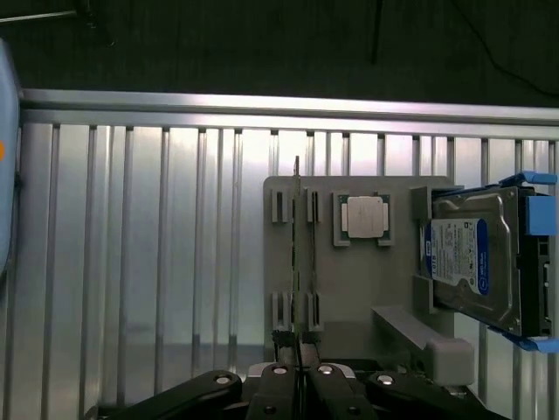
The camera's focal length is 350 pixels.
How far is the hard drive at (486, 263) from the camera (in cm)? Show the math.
True size ≈ 10.3 cm
Opposite edges: (485, 323), (488, 187)
Size in the image = √((488 - 485)² + (323 - 187)²) = 136 px
Distance = focal length · true size / size in the image = 350 · 10.3 / 136 = 26.5 cm
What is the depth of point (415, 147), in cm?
39.1
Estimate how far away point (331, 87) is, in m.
1.254
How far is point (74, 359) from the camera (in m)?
0.365
